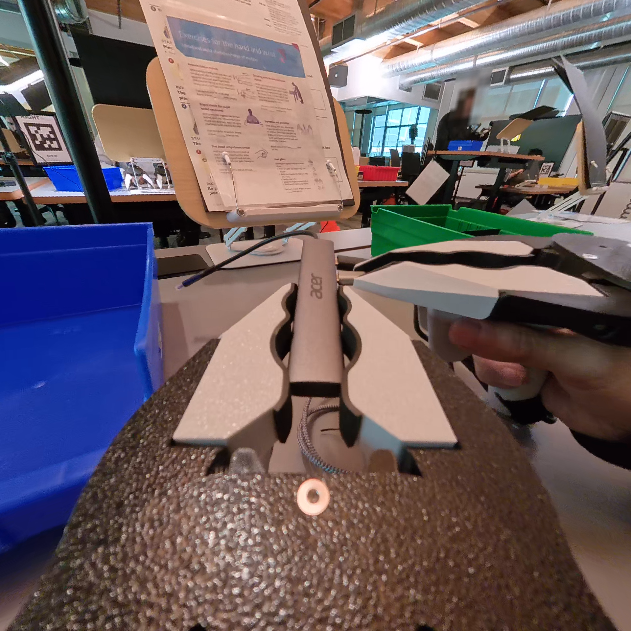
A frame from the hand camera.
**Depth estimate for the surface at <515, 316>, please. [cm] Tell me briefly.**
11.5 centimetres from the camera.

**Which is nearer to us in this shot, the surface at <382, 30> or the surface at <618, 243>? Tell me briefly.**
The surface at <618, 243> sits closer.

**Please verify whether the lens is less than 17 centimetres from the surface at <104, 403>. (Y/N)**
N

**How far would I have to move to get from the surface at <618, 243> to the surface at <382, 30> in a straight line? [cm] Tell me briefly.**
The distance is about 570.1 centimetres.

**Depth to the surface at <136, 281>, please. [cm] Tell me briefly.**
That's 33.8 centimetres.

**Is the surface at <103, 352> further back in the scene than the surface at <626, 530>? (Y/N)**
Y

